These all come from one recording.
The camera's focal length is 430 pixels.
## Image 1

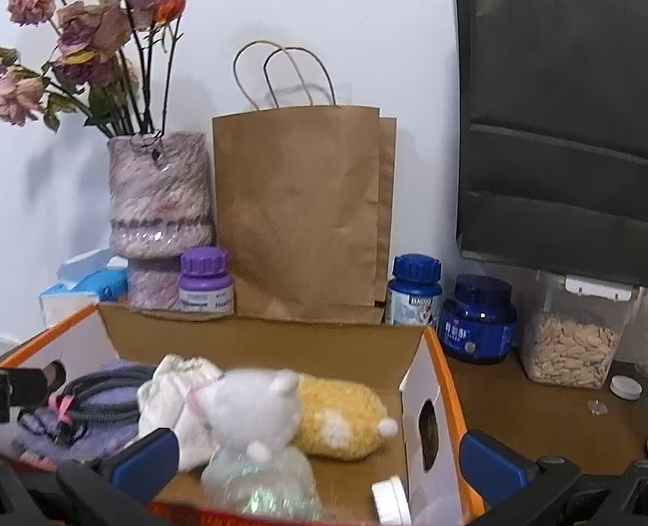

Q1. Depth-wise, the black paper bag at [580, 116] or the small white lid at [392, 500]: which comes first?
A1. The small white lid.

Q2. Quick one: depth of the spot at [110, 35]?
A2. Around 352 mm.

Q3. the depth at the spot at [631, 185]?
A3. Around 330 mm.

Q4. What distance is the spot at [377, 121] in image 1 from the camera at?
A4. Around 440 mm.

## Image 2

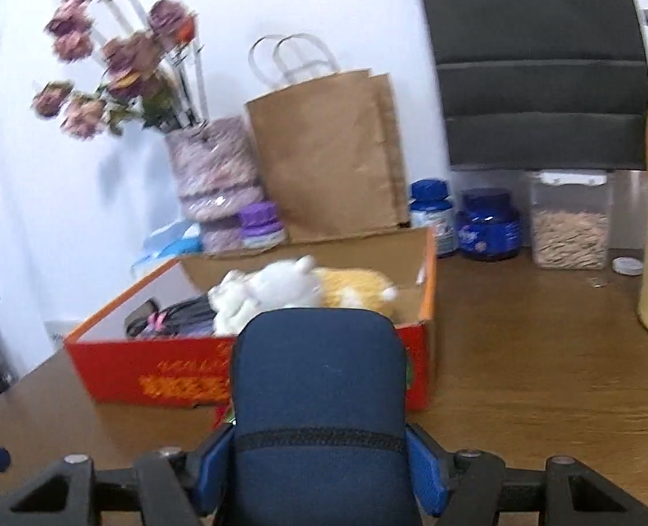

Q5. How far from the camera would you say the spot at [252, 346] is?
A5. Around 143 mm.

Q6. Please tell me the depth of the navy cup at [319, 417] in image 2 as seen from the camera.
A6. Around 119 mm.

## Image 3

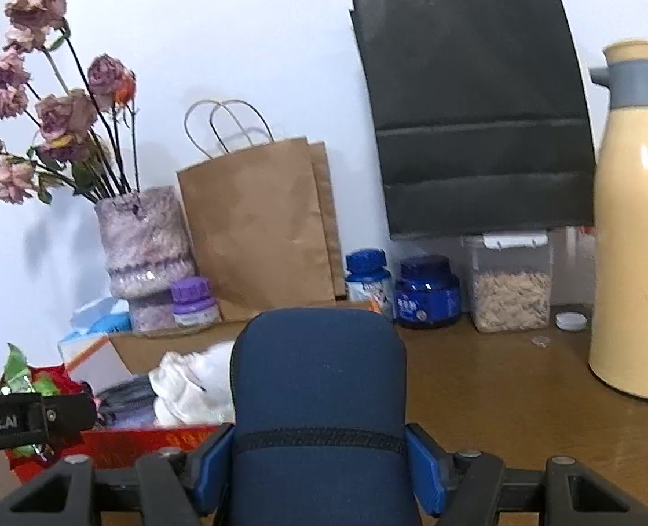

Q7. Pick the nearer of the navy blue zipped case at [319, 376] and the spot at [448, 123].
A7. The navy blue zipped case at [319, 376].

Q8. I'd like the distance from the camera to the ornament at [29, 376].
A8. Around 173 mm.

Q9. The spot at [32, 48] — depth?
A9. Around 454 mm.

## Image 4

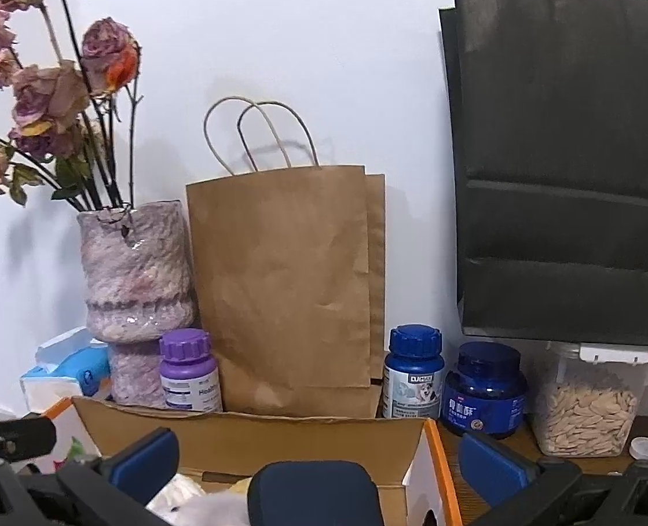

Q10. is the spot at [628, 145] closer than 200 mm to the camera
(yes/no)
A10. No.

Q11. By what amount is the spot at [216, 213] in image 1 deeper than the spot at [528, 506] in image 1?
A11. Around 470 mm.

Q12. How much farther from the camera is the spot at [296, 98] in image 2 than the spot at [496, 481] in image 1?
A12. 471 mm.

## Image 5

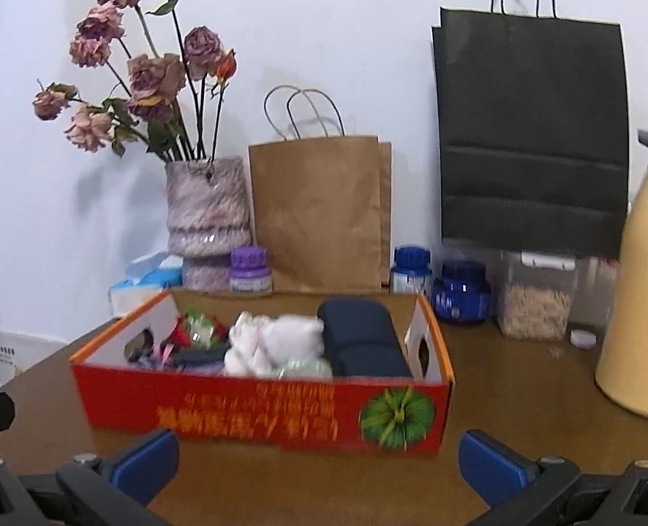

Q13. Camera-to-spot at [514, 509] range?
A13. Around 62 mm.

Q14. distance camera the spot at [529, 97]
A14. Around 481 mm.

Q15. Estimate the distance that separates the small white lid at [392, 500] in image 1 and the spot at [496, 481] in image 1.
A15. Around 165 mm.

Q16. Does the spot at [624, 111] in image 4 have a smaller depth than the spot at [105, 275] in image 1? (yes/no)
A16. Yes.

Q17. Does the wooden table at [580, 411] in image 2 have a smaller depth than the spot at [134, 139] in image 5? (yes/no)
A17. Yes.

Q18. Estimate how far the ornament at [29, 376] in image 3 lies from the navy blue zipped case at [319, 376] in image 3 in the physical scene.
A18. Around 152 mm.

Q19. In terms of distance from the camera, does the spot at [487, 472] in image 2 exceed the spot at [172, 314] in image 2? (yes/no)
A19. No.

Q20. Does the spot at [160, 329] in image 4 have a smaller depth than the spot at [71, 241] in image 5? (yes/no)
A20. Yes.

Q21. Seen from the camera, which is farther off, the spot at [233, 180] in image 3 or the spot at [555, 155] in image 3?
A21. The spot at [233, 180] in image 3.

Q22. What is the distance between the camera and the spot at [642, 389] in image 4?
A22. Around 313 mm.

